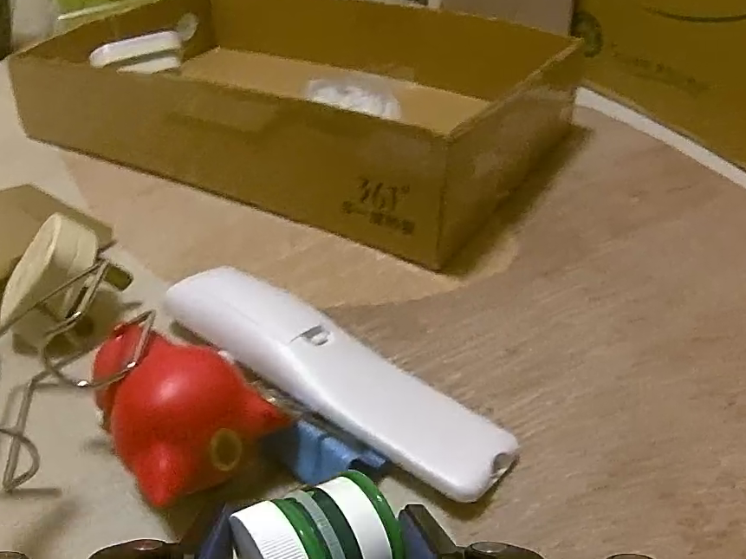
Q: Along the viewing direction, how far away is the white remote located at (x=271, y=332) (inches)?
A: 9.0 inches.
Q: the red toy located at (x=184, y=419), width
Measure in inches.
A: 1.7 inches.
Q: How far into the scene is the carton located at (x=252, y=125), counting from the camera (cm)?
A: 28.8 centimeters.
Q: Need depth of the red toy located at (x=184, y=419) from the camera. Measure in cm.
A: 17.9 centimeters.
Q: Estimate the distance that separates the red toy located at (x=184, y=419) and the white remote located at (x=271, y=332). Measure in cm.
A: 6.1 centimeters.
